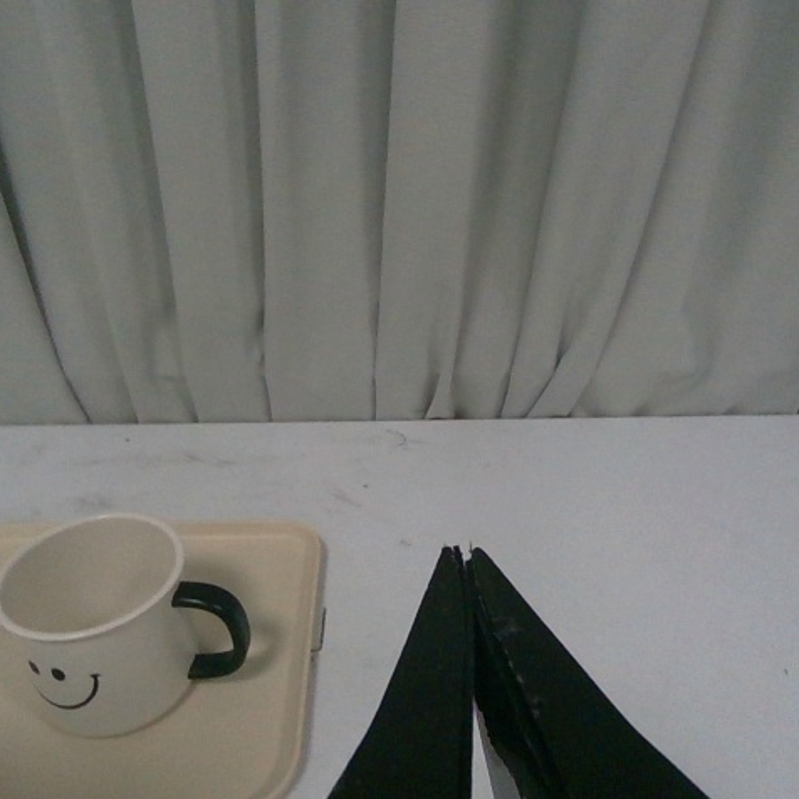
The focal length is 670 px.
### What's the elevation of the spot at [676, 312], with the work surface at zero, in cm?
Relative to the work surface, the height of the spot at [676, 312] is 11.7 cm.

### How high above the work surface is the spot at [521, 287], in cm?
The spot at [521, 287] is 14.2 cm above the work surface.

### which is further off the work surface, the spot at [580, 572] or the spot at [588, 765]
The one that's higher is the spot at [588, 765].

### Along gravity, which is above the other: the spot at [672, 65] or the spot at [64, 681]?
The one that's higher is the spot at [672, 65].

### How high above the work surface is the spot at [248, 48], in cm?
The spot at [248, 48] is 32.2 cm above the work surface.

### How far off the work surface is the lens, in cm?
The lens's height over the work surface is 33.9 cm.

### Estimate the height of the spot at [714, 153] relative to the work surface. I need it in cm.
Measured up from the work surface, the spot at [714, 153] is at 24.9 cm.

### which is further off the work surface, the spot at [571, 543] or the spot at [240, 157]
The one that's higher is the spot at [240, 157].

